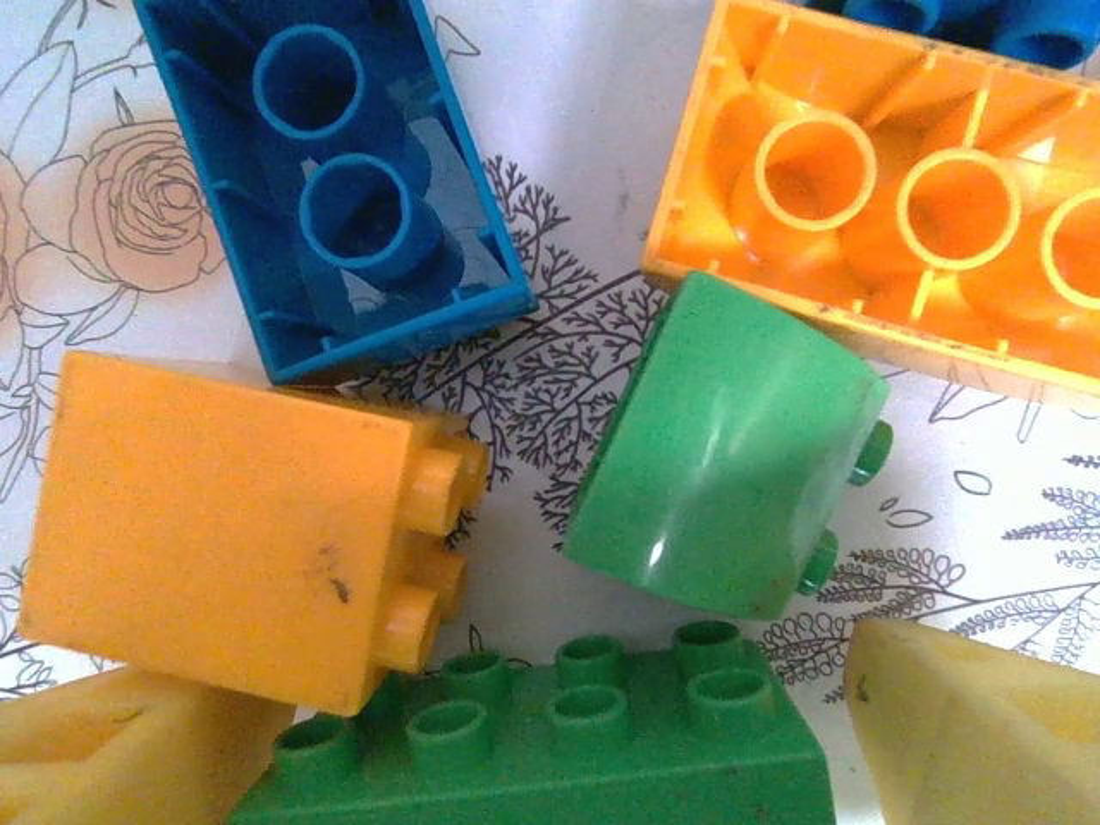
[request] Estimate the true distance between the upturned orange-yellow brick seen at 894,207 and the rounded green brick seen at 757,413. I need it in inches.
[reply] 1.1 in
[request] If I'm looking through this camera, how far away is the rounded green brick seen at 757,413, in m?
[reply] 0.068 m
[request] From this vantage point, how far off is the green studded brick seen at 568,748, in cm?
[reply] 7.3 cm
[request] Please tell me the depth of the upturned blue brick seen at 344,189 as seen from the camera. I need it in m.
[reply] 0.081 m
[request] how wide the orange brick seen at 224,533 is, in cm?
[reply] 3.2 cm
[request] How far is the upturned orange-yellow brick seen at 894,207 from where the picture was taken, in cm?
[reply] 7.3 cm
